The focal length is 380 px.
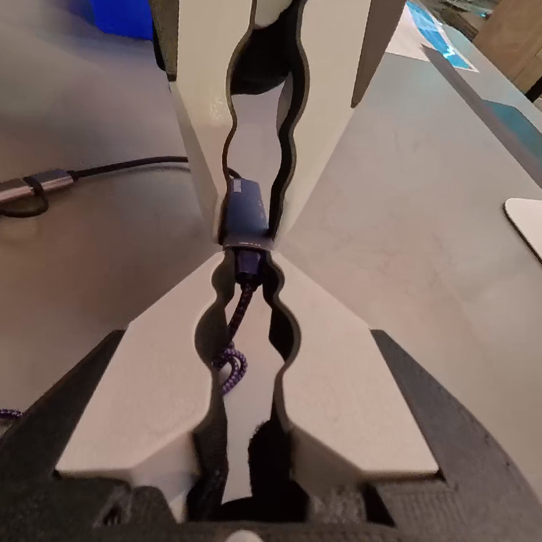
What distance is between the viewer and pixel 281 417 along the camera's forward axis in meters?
0.07

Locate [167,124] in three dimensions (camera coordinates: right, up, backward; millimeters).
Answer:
(-84, 113, -303)

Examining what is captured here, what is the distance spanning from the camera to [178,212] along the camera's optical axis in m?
0.25

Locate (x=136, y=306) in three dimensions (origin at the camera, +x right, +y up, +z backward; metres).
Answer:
(-0.074, -0.021, -0.199)

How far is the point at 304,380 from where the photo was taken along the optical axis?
7.9 centimetres

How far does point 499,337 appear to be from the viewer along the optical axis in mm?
289

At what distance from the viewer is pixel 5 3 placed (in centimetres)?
32.3

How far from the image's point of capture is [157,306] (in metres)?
0.10

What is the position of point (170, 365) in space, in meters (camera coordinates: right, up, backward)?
(-0.022, -0.021, -0.081)

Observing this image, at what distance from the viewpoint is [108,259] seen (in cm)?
21.1

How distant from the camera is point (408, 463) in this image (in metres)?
0.07

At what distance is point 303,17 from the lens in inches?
5.65
